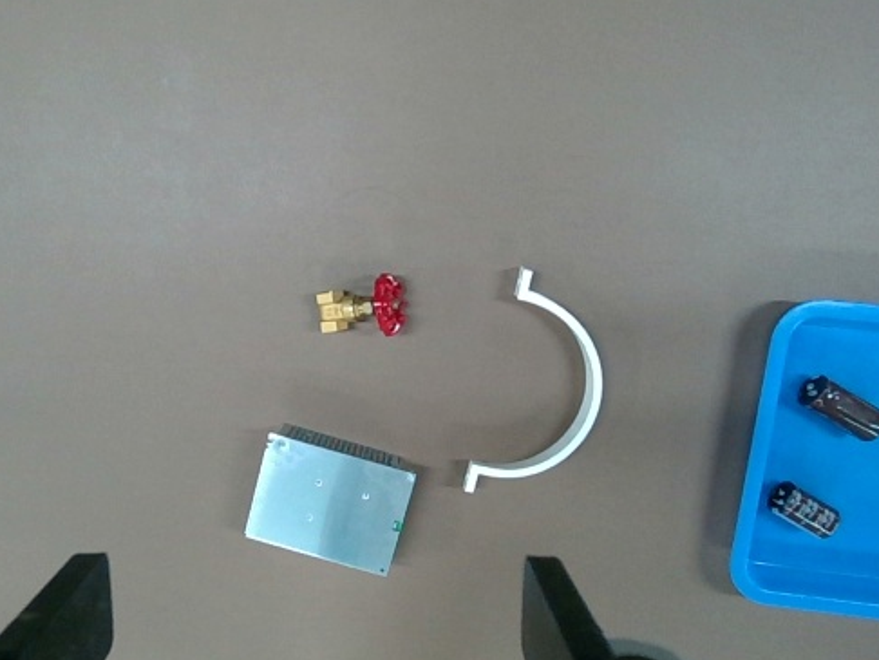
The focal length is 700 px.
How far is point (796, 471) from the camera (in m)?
0.600
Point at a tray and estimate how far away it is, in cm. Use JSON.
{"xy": [878, 568], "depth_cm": 60.5}
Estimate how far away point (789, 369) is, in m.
0.589
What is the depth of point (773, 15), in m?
0.558
